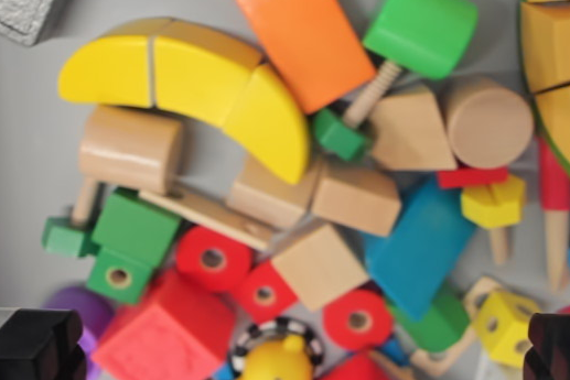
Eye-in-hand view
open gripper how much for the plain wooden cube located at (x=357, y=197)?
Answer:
4.6 cm
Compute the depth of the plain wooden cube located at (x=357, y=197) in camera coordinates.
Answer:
29.9 cm
